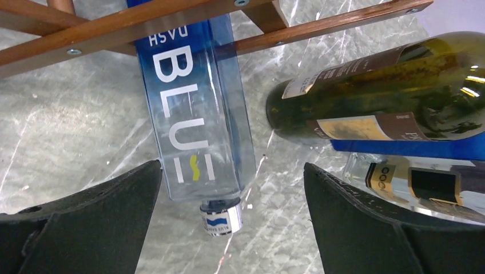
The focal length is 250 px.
Query: If you stood in front of the camera facing into its lens, which hand would be on the side of the labelled bottle at (437,185): right or left?
1: right 2: left
Result: 2: left
Query: If a tool sits on the right side of the blue bottle at (465,148) in the camera's view and pushes it sideways, will the blue bottle at (465,148) move away from the gripper?
1: yes 2: no
Result: 2: no
